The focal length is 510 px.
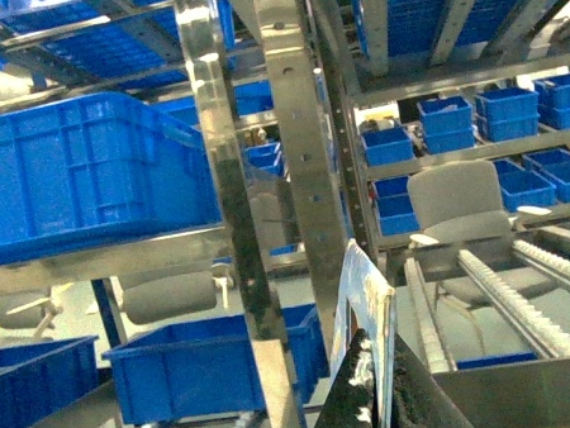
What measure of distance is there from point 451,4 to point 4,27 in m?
0.773

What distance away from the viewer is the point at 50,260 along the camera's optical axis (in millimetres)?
603

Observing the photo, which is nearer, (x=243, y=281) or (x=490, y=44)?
(x=243, y=281)

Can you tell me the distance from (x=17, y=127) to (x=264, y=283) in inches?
13.65

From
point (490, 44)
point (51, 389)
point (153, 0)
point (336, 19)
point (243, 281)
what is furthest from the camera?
point (51, 389)

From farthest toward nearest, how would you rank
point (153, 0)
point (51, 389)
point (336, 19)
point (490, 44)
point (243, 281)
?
1. point (51, 389)
2. point (490, 44)
3. point (153, 0)
4. point (336, 19)
5. point (243, 281)

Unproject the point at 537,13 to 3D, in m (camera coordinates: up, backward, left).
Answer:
(0.376, -0.929, -0.472)

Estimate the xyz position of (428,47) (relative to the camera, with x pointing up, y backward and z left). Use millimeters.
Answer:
(374, -1137, -324)

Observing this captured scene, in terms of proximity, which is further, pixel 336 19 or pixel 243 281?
pixel 336 19

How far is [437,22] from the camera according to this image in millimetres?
994

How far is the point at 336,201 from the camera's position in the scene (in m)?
0.603

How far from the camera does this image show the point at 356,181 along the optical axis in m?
1.171

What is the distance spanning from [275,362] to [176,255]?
0.175 meters

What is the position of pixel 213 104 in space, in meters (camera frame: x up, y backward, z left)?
(0.119, -0.570, 0.076)

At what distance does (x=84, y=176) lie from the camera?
62.5cm

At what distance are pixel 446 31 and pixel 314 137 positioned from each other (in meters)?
0.533

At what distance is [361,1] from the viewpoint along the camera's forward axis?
76.7 centimetres

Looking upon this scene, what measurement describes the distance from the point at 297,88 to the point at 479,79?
799 millimetres

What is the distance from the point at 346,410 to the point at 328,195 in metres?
0.530

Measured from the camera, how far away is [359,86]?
1185 mm

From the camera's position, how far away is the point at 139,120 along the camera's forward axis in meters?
0.672

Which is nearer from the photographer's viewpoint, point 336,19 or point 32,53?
point 336,19

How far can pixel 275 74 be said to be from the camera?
0.586 m
